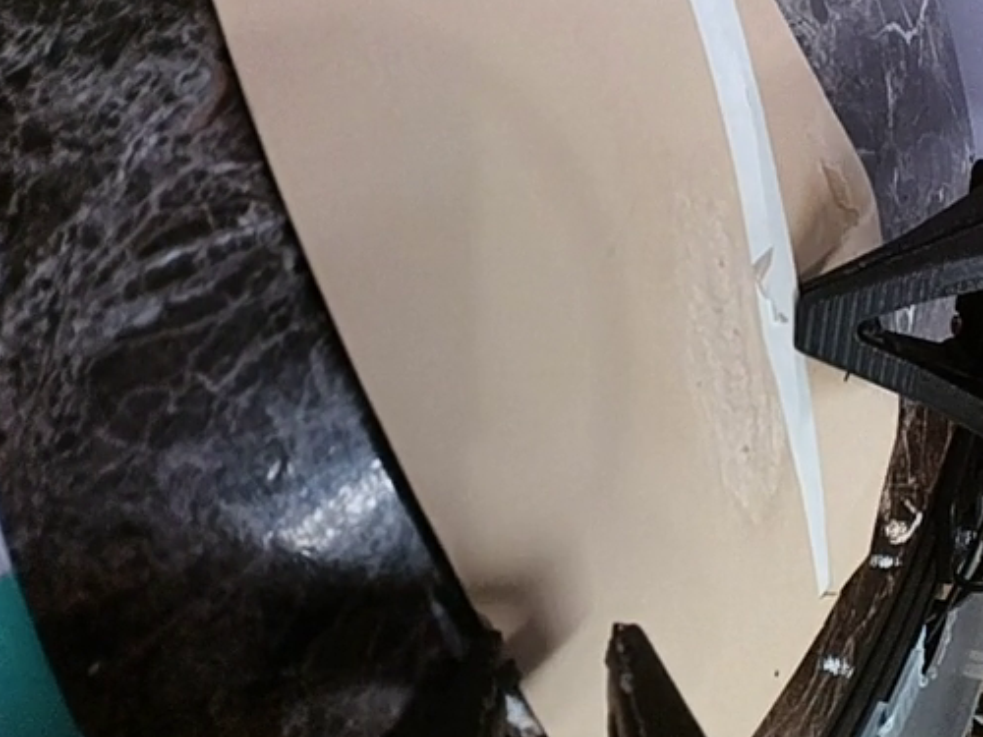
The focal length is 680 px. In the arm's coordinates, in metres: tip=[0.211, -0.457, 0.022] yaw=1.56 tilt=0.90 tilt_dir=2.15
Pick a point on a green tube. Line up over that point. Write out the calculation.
Green tube: pixel (12, 682)
Going straight down, the gripper lands at: (521, 638)
Offset right in the image ~ -0.072 m
Offset up in the image ~ 0.020 m, ignoring height (the point only appears below the landing spot because of the viewpoint)
Image right, in the arm's axes = (cos(yaw), sin(yaw)) = (cos(1.56), sin(1.56)) = (0.011, 1.000)
Image up, in the arm's axes = (-sin(yaw), cos(yaw)) = (-1.000, 0.011)
Move = offset right * image right + offset up * image up = -0.072 * (0.011, 1.000) + 0.020 * (-1.000, 0.011) = (-0.021, -0.072) m
New position = tip + move = (0.211, -0.457) + (-0.021, -0.072) = (0.190, -0.529) m
Length of the move = sqrt((-0.021)**2 + (-0.072)**2) = 0.075 m
Lined up already (within 0.02 m)? 0.075 >= 0.02, so no
